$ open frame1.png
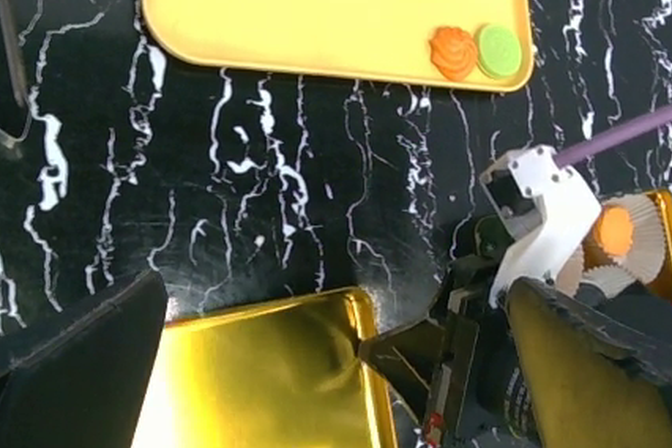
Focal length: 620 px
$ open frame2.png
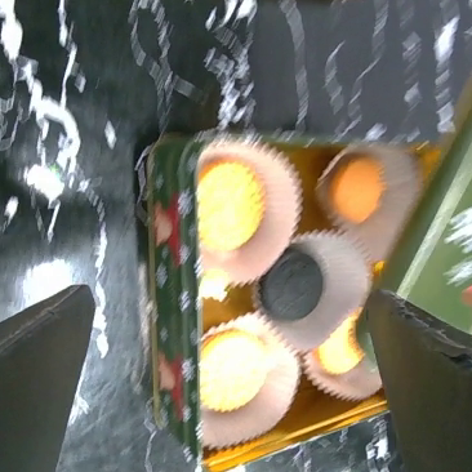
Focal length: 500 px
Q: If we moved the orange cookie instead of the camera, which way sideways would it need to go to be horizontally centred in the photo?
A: left
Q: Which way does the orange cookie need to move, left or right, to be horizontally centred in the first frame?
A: left
